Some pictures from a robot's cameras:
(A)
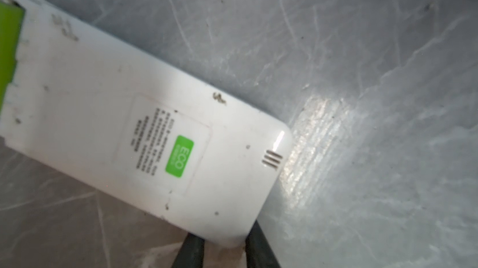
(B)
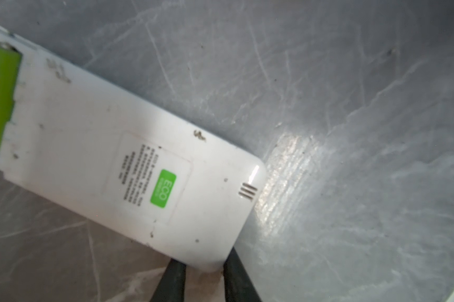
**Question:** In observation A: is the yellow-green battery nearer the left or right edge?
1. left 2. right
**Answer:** 1.

